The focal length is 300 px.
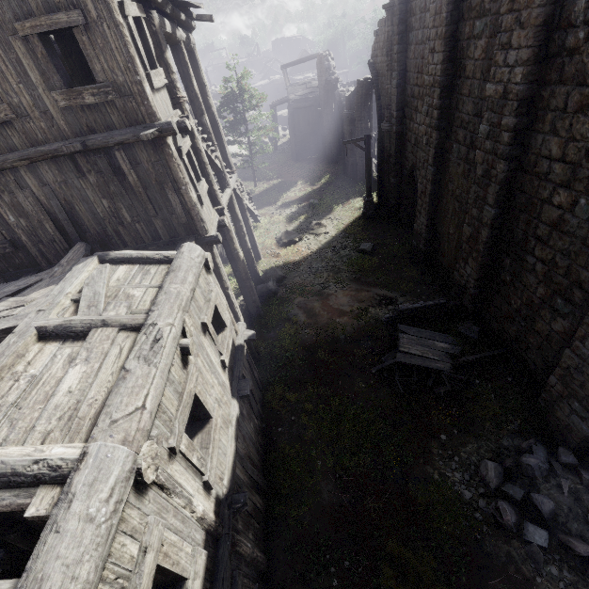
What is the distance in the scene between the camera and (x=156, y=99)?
23.5ft

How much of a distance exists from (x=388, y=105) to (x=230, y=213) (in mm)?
10487

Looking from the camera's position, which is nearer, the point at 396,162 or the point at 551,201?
the point at 551,201

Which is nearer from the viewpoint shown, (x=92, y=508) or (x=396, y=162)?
(x=92, y=508)

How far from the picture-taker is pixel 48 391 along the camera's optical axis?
4.03m

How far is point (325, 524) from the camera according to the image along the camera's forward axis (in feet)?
22.6

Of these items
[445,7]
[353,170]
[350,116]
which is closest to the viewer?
[445,7]

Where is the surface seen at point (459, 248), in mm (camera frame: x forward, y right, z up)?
(11727, 6439, 1782)

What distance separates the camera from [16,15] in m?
5.74

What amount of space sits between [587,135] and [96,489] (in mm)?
9701

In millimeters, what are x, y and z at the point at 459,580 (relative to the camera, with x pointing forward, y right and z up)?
(5909, 3232, -5585)

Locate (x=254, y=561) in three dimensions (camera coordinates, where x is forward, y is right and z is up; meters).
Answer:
(5.81, -0.77, -5.13)

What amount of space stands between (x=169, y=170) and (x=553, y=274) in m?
9.82

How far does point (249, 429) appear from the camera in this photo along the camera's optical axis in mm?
7445

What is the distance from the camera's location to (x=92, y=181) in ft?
24.5

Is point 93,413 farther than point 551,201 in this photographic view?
No

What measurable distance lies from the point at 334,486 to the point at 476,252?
326 inches

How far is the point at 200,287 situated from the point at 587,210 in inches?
323

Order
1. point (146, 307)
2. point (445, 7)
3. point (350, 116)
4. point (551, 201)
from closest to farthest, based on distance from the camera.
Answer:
1. point (146, 307)
2. point (551, 201)
3. point (445, 7)
4. point (350, 116)

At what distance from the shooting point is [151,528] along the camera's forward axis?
10.6 ft

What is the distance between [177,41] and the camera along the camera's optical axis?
9.22 meters

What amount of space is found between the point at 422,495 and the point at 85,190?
432 inches

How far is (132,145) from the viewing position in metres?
7.09
